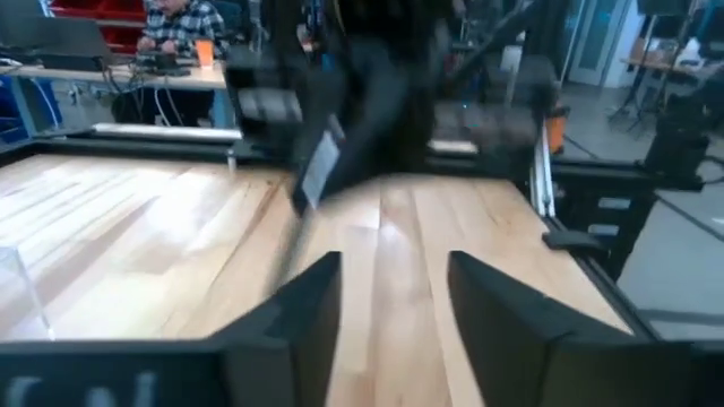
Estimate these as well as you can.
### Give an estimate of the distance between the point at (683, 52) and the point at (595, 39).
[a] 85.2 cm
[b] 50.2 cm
[a]

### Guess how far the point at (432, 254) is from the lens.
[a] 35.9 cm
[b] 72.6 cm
[a]

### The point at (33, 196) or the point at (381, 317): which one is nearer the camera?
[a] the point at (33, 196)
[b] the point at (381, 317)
[b]

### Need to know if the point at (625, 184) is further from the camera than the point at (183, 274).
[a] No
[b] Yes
[b]

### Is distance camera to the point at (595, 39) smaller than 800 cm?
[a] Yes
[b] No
[a]

